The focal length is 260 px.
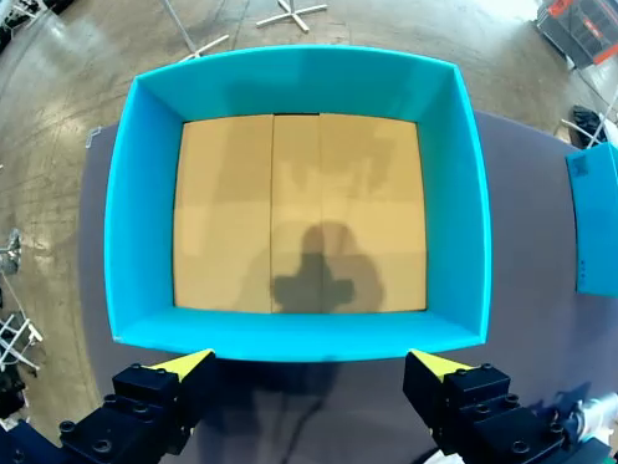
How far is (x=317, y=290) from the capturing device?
333 millimetres

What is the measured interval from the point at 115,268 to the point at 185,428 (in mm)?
214

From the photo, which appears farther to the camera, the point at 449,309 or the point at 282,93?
the point at 282,93

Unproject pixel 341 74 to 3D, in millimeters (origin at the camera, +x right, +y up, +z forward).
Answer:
(36, 183, 263)

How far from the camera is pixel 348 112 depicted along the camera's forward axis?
34.8 centimetres

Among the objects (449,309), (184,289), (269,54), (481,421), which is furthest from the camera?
(184,289)

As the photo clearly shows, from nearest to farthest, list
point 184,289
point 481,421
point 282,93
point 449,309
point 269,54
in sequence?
point 481,421 < point 269,54 < point 449,309 < point 282,93 < point 184,289

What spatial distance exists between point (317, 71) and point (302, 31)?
1.424m

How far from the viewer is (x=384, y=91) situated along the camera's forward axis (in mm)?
289

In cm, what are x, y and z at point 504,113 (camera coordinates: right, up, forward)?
(121.6, 78.2, 119.8)

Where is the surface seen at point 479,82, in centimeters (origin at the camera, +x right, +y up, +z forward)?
(107.0, 98.6, 122.1)

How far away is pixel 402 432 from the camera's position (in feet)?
1.033

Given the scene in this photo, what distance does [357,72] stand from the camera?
25.9cm

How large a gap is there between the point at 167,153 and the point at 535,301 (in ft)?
2.130

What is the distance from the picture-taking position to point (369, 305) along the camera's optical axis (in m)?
0.330

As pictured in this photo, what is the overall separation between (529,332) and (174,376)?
531 millimetres

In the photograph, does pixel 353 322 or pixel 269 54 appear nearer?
pixel 269 54

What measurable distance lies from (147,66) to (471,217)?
1929mm

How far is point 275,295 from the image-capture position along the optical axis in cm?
33.3

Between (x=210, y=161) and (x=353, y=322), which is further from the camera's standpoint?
(x=210, y=161)

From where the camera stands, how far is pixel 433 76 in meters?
0.241

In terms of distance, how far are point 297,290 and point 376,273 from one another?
0.344 feet

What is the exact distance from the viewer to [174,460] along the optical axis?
0.309 meters
